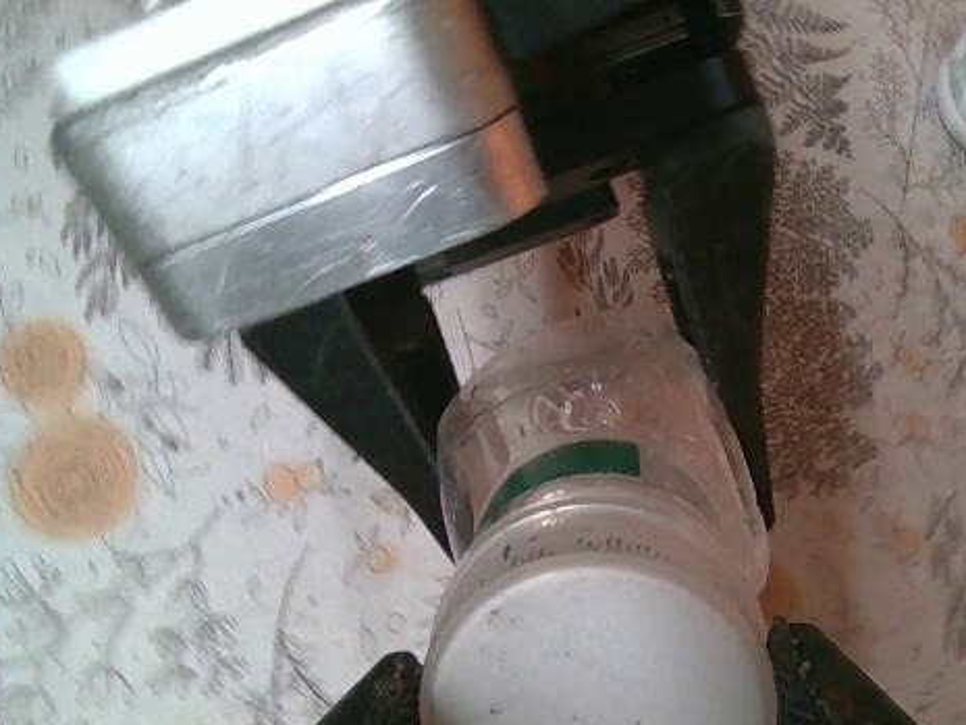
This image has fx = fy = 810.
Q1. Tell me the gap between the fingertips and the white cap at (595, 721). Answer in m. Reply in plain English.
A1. About 0.009m straight-line.

